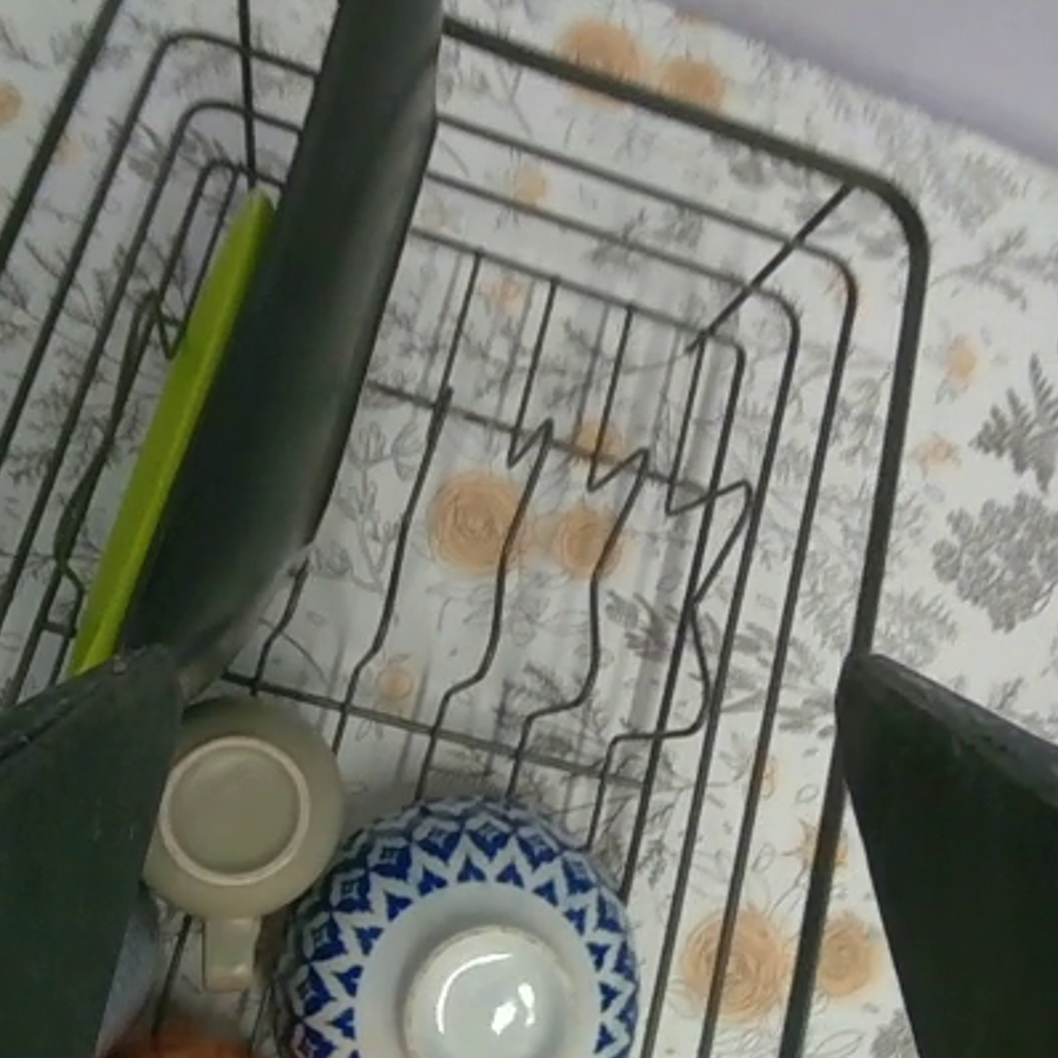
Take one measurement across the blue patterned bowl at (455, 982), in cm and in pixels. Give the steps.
Physical span: about 10.4 cm
Edges: (280, 976), (636, 976)
Apparent span = 636 - 280 = 356 px
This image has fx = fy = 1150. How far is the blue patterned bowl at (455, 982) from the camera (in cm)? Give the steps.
Depth = focal length * physical span / apparent span = 1150 * 10.4 / 356 = 33.6 cm
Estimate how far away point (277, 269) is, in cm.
20.0
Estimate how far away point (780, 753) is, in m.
0.427
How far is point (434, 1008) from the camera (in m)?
0.307
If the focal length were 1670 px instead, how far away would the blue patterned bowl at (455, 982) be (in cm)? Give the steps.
Depth = focal length * physical span / apparent span = 1670 * 10.4 / 356 = 48.8 cm
